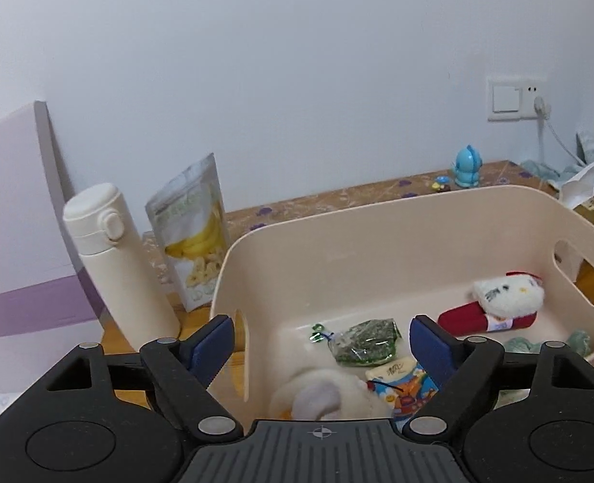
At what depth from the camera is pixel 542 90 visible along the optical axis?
58.6 cm

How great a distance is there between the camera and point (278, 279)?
1.088 feet

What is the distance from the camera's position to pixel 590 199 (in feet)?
1.113

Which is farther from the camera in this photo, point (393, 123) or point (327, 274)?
point (393, 123)

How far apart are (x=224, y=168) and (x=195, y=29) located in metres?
0.238

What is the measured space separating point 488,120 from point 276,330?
0.575 meters

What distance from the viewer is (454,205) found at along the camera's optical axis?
0.315m

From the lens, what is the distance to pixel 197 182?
0.387 meters

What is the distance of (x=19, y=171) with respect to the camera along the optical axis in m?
0.459

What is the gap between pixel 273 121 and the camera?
1.845ft

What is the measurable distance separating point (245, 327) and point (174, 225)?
147mm

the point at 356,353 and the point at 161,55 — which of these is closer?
the point at 356,353

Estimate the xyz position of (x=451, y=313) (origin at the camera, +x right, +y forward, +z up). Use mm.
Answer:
(145, 312, -69)

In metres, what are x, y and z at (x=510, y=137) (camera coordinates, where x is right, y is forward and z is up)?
(0.442, 0.633, 0.218)

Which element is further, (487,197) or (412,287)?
(412,287)

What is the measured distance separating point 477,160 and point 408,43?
9.16 inches

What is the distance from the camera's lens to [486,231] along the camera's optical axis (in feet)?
1.068

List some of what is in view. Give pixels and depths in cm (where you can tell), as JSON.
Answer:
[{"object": "white plush", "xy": [324, 393]}, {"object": "beige bin", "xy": [372, 228], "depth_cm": 32.0}, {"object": "snack pack", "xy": [403, 384], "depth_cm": 25.7}, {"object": "Hello Kitty toy", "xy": [500, 302], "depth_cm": 28.3}, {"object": "bottle", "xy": [117, 264], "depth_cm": 30.3}, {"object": "green packet", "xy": [365, 341], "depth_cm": 29.8}]
